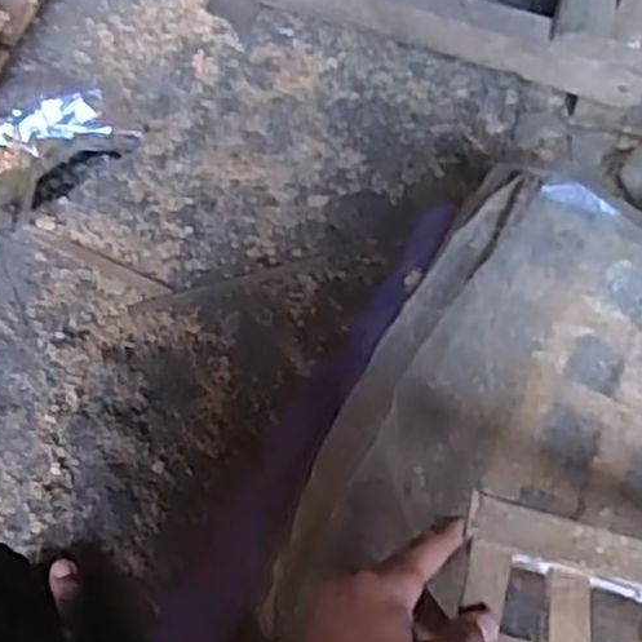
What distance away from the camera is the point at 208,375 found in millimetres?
943

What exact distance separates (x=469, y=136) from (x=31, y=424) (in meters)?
0.599

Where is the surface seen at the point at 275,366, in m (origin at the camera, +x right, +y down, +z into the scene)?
(-0.048, 0.046, 0.956)

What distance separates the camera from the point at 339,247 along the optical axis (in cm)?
103.6

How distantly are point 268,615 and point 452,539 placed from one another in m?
0.176

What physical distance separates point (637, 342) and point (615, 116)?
0.504 meters

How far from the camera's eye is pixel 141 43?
3.693ft

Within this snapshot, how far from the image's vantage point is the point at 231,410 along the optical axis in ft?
3.042

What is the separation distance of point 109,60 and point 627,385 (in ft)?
2.326

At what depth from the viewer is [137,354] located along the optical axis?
943 millimetres

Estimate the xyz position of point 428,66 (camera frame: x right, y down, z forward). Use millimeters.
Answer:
(126, -310, 1167)

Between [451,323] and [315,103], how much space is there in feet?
1.692

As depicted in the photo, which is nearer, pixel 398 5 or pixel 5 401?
pixel 5 401

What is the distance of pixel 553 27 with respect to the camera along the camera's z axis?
40.45 inches

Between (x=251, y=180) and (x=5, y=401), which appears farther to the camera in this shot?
(x=251, y=180)

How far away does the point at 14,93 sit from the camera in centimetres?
107.6

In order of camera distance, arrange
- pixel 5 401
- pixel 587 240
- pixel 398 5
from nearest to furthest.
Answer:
1. pixel 587 240
2. pixel 5 401
3. pixel 398 5

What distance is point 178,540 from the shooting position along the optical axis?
2.777ft

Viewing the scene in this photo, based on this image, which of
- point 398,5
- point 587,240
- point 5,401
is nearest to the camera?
point 587,240

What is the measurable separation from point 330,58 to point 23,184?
0.408 metres

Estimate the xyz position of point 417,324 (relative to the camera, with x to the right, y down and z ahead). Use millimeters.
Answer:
(68, 3, 693)

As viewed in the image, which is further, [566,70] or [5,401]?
[566,70]

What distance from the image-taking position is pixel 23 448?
873 millimetres
